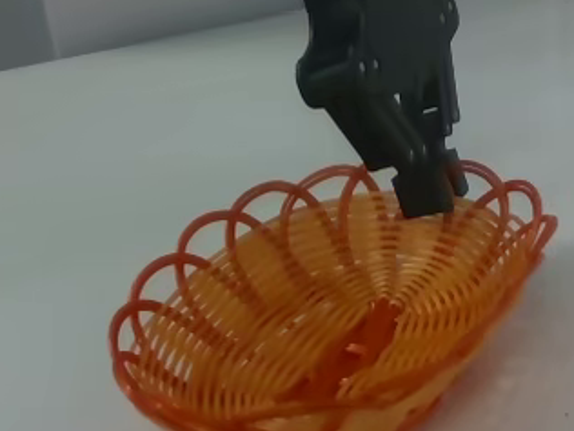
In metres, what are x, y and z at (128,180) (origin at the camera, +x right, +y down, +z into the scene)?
(-0.082, -0.018, 0.569)

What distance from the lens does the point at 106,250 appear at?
0.49 metres

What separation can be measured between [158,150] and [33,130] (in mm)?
100

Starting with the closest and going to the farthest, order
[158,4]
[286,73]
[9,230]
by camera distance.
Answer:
1. [9,230]
2. [286,73]
3. [158,4]

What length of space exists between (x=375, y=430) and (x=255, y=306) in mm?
75

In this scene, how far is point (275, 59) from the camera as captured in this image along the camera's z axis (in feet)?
2.43

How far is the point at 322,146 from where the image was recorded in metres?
0.58

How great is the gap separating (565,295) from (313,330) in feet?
0.34

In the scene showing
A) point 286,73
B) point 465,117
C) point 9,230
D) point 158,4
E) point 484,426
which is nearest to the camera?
point 484,426

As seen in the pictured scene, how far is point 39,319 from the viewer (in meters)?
0.44

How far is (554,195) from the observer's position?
0.49 m

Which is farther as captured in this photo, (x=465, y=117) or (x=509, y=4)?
(x=509, y=4)

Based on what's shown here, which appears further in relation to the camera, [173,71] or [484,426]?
[173,71]

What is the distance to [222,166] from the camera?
573 mm

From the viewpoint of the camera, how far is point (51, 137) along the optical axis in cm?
64.8

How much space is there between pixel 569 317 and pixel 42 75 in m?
0.48

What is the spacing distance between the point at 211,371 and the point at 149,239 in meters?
0.16

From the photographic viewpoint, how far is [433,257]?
38.3cm

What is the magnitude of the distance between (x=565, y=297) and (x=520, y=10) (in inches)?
16.10

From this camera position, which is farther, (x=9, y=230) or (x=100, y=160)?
(x=100, y=160)

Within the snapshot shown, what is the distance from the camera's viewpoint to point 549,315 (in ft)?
1.31

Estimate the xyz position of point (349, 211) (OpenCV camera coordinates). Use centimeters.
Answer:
(2.3, -0.1, 39.7)

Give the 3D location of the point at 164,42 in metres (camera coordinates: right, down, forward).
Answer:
(-0.090, -0.126, 0.813)
